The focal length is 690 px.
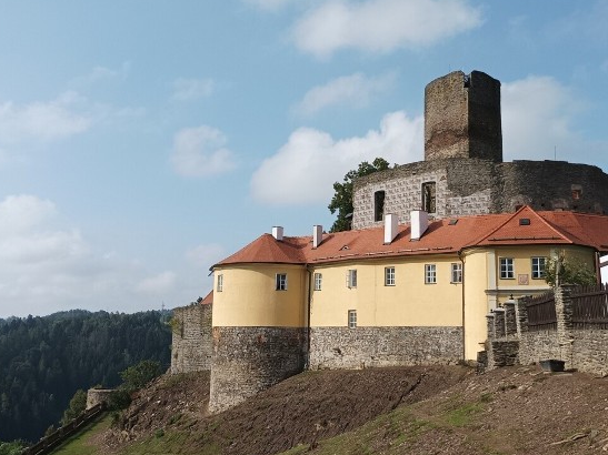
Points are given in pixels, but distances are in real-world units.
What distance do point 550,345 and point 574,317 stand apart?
1669 mm

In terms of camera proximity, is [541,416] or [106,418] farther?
[106,418]

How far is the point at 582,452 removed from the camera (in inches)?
515

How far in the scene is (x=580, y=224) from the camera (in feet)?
123

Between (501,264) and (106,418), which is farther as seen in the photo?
(106,418)

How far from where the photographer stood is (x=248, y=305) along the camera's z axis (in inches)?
1692

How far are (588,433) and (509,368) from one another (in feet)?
36.1

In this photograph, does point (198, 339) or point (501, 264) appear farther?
point (198, 339)

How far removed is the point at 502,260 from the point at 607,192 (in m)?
16.9

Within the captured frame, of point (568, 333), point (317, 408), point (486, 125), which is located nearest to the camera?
point (568, 333)

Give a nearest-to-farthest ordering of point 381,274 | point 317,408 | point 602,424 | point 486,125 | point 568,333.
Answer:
1. point 602,424
2. point 568,333
3. point 317,408
4. point 381,274
5. point 486,125

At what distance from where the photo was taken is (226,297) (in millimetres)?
43887

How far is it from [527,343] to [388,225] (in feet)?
55.3

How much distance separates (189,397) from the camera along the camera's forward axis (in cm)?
4840

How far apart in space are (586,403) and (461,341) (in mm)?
19557

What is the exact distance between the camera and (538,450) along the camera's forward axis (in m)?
14.0

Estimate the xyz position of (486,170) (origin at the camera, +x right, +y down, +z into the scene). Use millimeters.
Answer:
(11932, -3738, 45089)

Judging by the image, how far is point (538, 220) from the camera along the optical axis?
117 feet

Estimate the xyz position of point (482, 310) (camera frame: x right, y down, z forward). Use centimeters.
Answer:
(879, 407, 3379)

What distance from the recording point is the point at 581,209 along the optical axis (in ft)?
147

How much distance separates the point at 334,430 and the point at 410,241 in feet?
43.9

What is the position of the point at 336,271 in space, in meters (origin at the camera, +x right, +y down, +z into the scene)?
(1.98, 2.69, 42.30)

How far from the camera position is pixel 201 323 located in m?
56.5
